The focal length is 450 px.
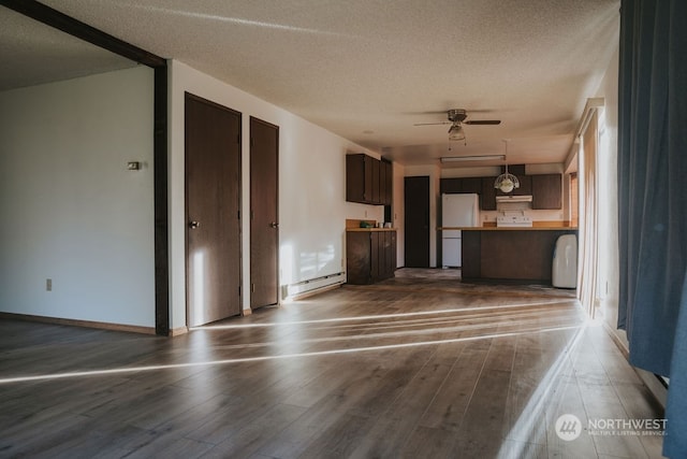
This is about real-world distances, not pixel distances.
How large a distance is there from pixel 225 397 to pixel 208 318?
1.98 m

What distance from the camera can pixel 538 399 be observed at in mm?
2369

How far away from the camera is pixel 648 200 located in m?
1.81

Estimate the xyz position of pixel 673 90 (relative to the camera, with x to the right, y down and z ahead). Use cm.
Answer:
(118, -50, 161)

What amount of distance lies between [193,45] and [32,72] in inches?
72.8

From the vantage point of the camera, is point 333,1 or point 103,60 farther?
point 103,60

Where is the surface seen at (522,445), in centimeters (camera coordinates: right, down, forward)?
(74, 89, 185)

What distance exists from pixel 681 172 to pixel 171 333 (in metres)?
3.67

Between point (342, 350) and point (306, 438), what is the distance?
141cm

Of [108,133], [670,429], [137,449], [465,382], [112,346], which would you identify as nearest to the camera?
[670,429]

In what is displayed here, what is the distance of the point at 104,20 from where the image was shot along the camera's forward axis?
3.15 meters

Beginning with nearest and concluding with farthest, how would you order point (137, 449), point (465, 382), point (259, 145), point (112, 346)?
point (137, 449)
point (465, 382)
point (112, 346)
point (259, 145)

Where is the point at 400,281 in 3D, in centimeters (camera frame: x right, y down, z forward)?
(98, 88, 764)

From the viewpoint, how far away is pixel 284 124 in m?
5.61

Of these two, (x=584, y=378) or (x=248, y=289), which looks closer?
(x=584, y=378)

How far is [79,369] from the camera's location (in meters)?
2.95

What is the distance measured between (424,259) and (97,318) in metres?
7.44

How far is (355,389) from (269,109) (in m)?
3.72

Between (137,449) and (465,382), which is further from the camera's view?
(465,382)

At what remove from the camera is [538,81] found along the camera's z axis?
445 cm

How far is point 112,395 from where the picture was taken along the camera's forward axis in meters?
2.47

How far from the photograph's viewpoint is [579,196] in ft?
19.6

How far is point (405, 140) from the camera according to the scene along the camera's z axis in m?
7.41
